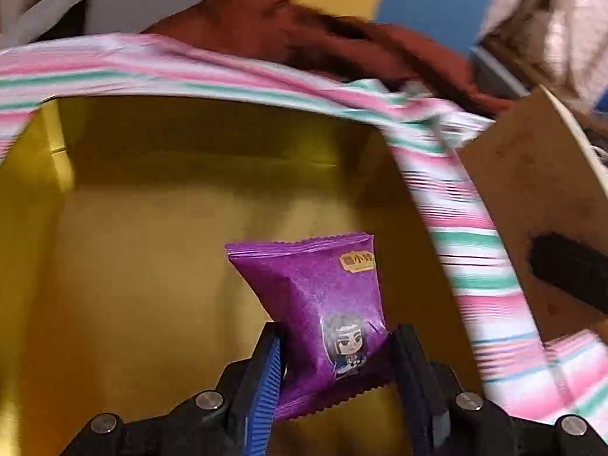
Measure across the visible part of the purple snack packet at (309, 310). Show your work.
Physical size: about 5.7 cm
Edges: (299, 242), (325, 407)
Size in the image = sqrt((325 - 299)^2 + (407 - 242)^2) = 167 px
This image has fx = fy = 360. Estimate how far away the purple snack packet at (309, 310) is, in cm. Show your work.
Depth = focal length * physical size / size in the image = 360 * 5.7 / 167 = 12.3 cm
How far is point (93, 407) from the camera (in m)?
0.137
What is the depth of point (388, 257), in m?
0.249
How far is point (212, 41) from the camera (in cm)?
42.5
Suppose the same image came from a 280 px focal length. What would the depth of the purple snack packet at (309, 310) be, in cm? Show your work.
Depth = focal length * physical size / size in the image = 280 * 5.7 / 167 = 9.6 cm
